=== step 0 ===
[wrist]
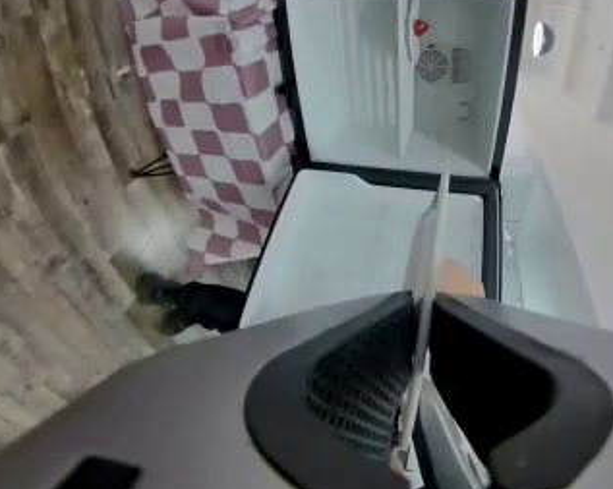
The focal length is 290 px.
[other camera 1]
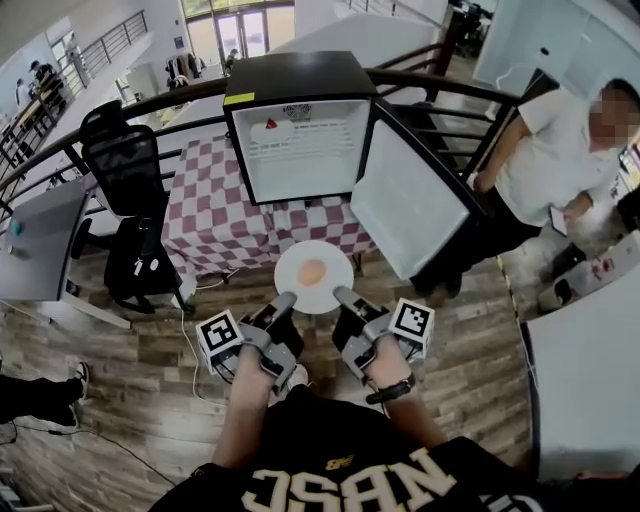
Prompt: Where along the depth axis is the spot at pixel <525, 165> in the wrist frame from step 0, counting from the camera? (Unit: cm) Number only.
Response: 270.0

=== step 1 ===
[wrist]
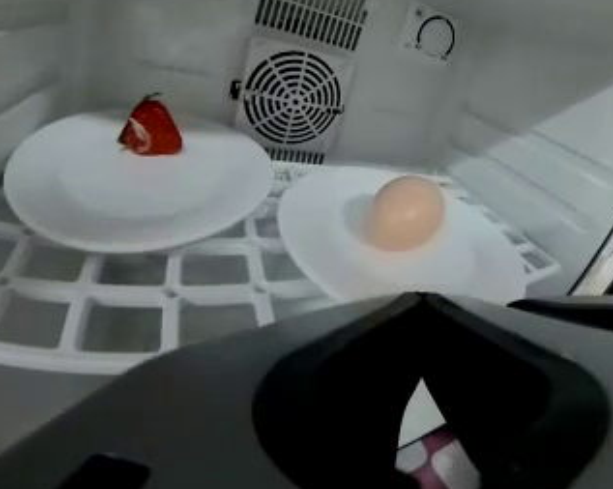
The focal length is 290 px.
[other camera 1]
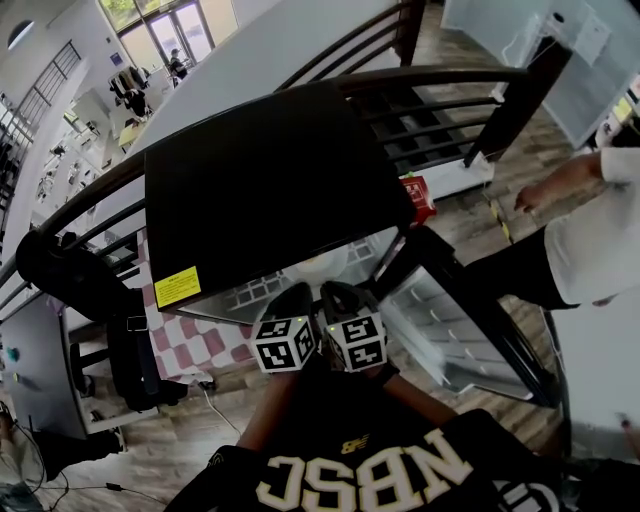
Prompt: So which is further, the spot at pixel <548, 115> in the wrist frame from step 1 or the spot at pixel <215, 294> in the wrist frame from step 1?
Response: spot at pixel <548, 115> in the wrist frame from step 1

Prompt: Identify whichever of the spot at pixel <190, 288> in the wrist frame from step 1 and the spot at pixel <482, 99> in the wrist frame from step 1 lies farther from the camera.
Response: spot at pixel <482, 99> in the wrist frame from step 1

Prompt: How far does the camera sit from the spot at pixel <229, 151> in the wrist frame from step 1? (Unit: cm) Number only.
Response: 20.3

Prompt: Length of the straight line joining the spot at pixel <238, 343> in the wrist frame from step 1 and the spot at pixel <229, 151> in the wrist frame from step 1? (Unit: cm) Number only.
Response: 15.0

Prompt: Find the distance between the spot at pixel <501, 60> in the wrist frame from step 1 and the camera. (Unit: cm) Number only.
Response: 18.9

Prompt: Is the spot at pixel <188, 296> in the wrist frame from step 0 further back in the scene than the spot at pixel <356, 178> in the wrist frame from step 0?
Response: yes

